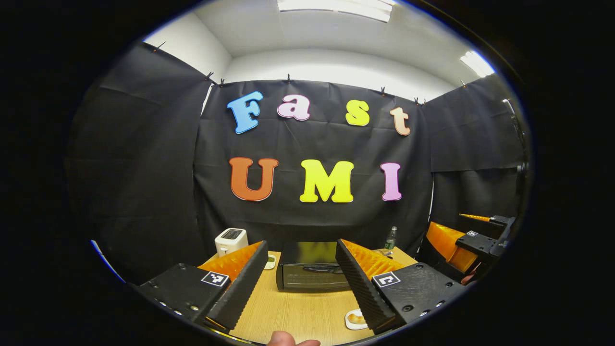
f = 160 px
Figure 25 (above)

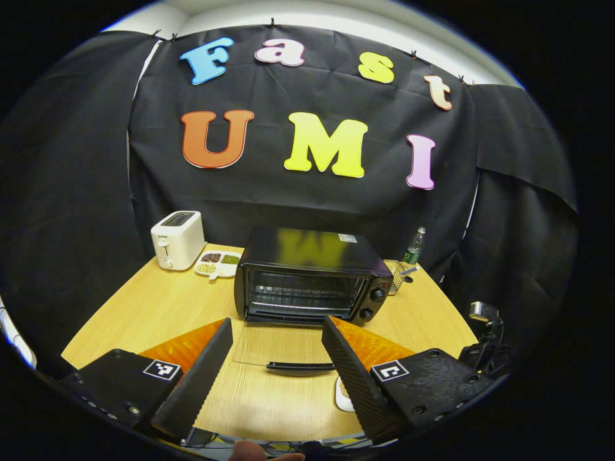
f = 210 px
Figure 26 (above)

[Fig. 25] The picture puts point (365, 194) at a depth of 95.4 centimetres.
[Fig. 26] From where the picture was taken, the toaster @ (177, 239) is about 52.7 centimetres away.
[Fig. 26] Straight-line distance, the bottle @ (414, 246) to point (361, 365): 75.9 centimetres.
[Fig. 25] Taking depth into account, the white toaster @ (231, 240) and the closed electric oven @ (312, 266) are 42.0 centimetres apart.
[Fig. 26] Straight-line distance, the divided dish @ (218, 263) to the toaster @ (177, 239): 17.8 centimetres.
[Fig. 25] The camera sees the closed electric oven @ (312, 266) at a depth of 43.0 centimetres.
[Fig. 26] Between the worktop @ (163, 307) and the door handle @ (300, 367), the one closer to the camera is the door handle.
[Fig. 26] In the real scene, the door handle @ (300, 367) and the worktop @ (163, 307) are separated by 39.6 centimetres, point to point.
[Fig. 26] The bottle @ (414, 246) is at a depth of 72.5 centimetres.
